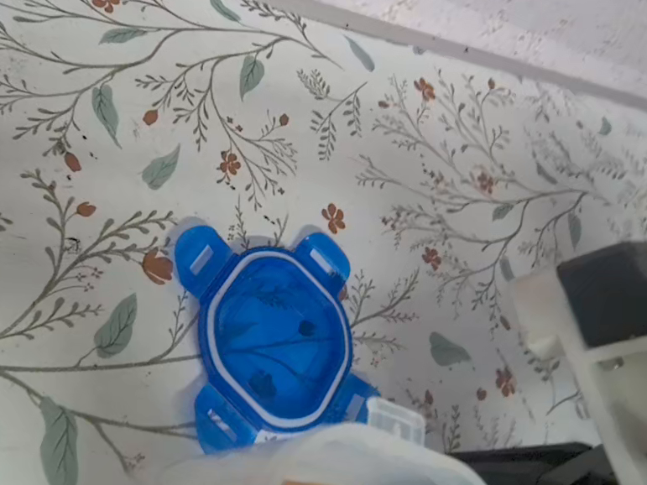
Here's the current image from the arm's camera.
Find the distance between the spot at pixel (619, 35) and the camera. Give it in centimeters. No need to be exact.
Its depth is about 55 cm.
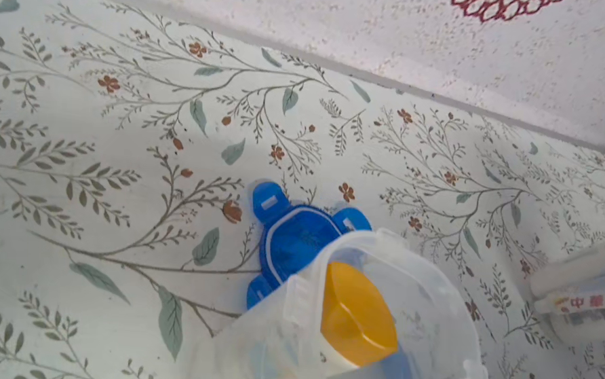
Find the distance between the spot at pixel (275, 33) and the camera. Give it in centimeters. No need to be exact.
Its depth is about 45 cm.
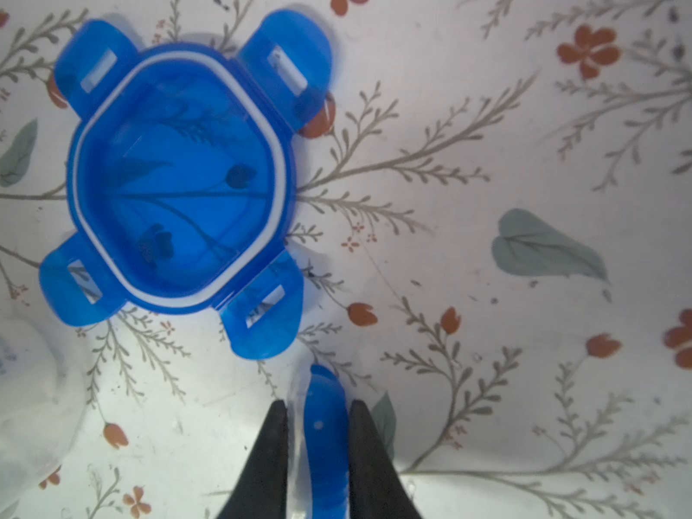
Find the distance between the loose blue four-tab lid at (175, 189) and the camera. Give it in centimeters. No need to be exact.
Its depth is about 10 cm.
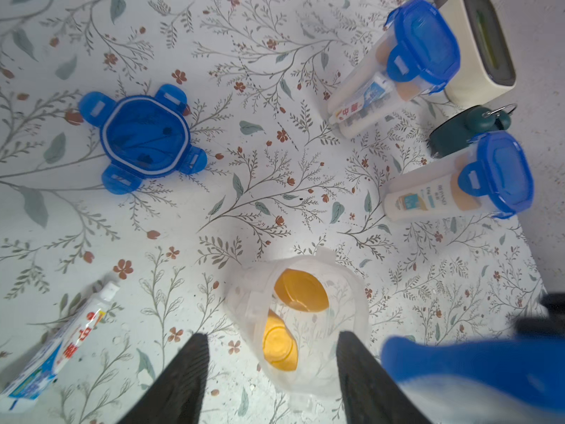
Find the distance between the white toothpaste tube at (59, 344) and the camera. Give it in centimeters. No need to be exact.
Its depth is about 19 cm.
